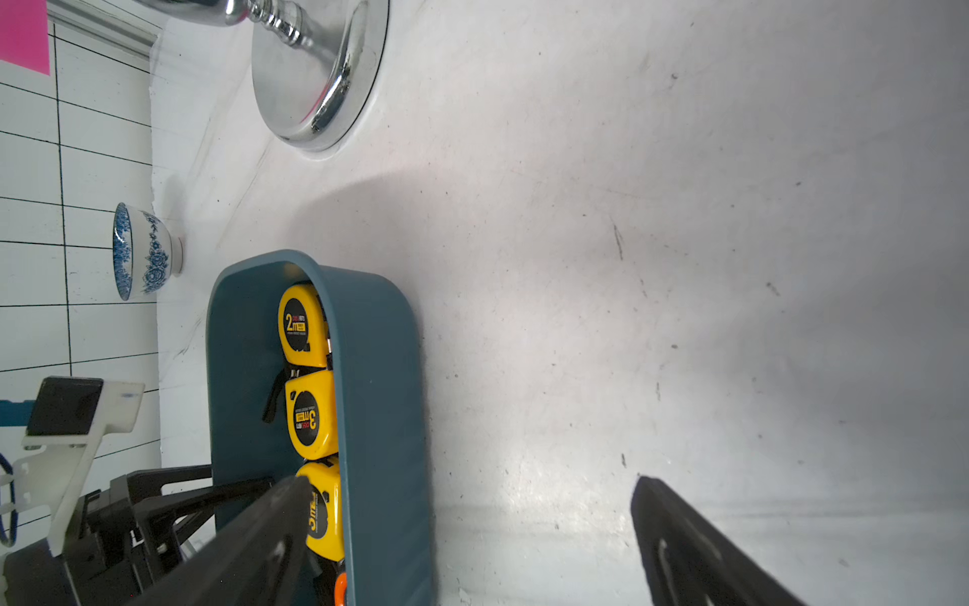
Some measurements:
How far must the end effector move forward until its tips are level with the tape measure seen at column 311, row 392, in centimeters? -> approx. 10.0 centimeters
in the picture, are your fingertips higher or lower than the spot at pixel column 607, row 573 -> higher
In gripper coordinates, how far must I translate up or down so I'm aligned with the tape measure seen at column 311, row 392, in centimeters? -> down 5.0 centimeters
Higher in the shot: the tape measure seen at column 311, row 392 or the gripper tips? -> the tape measure seen at column 311, row 392
